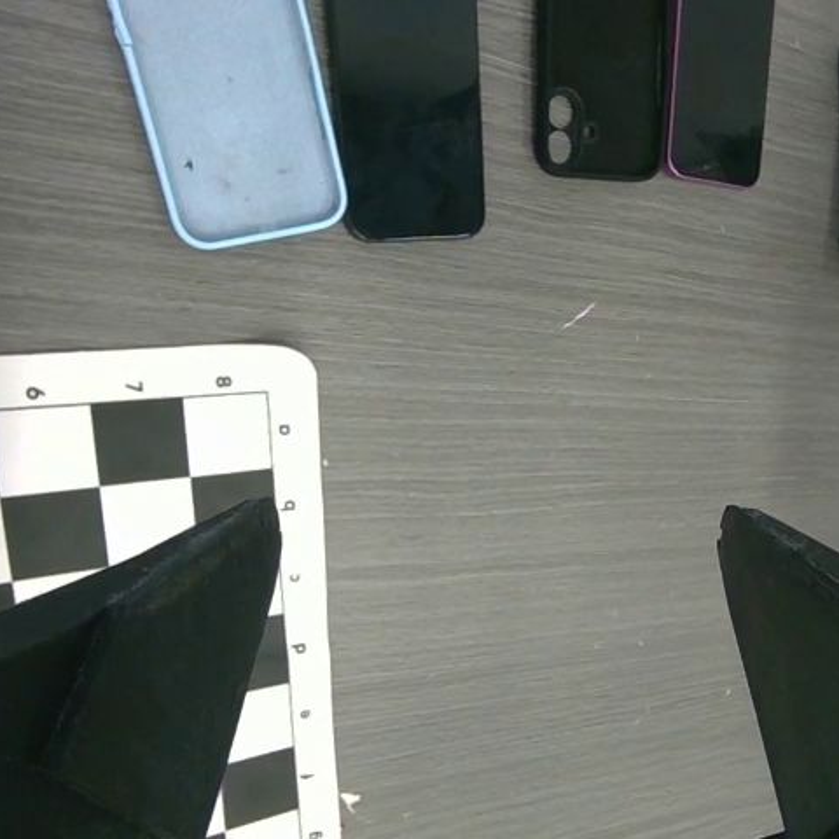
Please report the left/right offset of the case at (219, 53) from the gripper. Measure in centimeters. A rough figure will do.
Around 12 cm left.
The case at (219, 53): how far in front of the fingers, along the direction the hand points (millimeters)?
243 mm along the approach axis.
